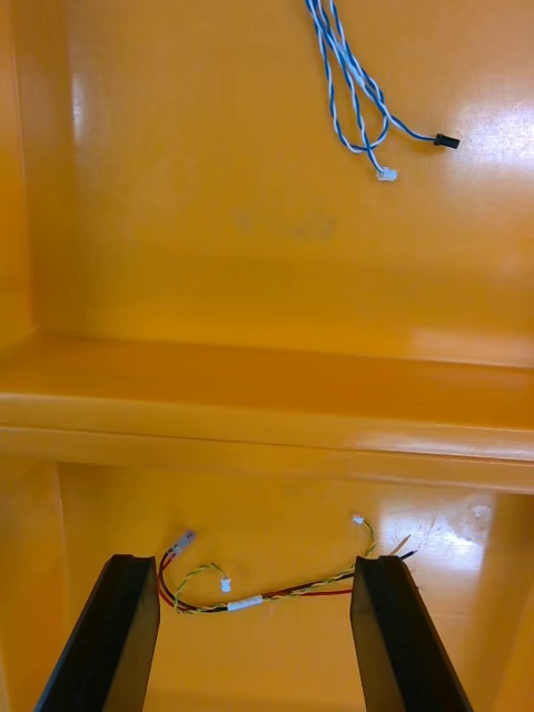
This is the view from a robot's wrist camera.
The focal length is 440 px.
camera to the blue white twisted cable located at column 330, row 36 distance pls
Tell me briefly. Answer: 0.188 meters from the camera.
